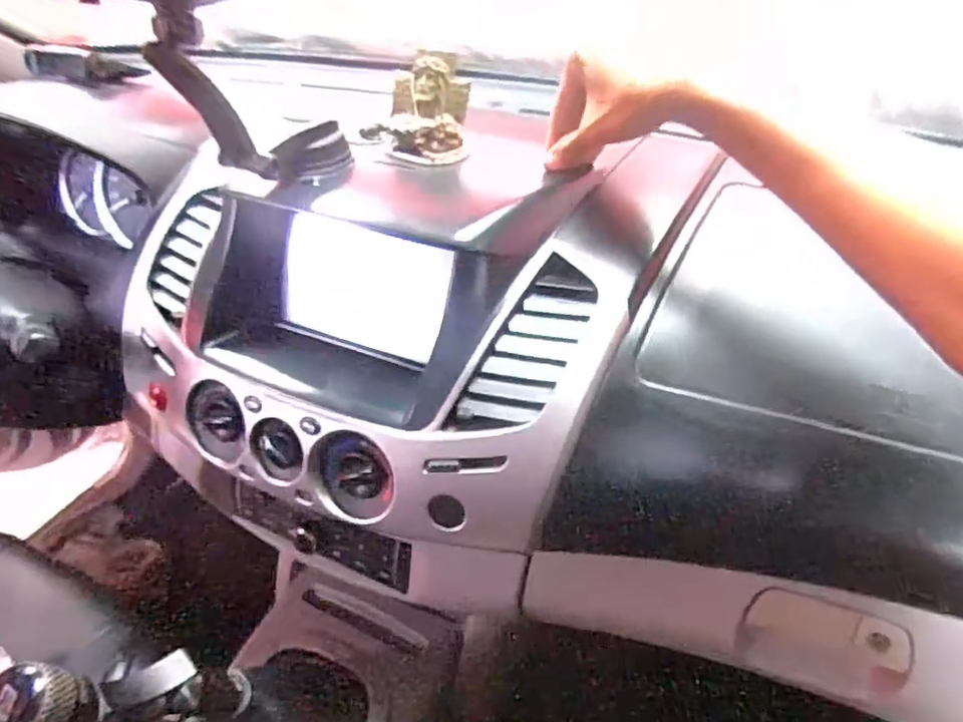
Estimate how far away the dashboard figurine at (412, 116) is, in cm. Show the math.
Edge pixels: (422, 49), (422, 165)
Real size ≈ 9.0 cm
Size in pixels = 165 - 49 = 116 px
Focal length ≈ 640 px
Depth = focal length * real size / size in pixels = 640 * 9.0 / 116 = 49.7 cm
